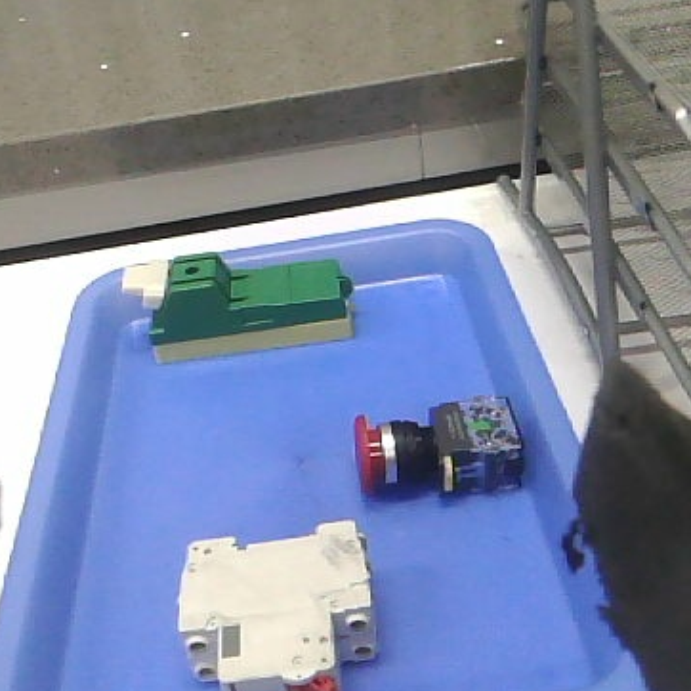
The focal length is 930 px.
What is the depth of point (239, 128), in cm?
64.1
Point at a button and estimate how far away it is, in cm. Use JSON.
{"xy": [434, 447], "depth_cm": 44.0}
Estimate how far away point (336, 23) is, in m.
0.730
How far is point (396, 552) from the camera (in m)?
0.422
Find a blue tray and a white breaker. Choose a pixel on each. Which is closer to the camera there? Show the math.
Blue tray: pixel (121, 464), depth: about 49.4 cm
White breaker: pixel (272, 596), depth: about 37.0 cm
Compare the depths: 37.0 < 49.4
Closer to the camera: white breaker
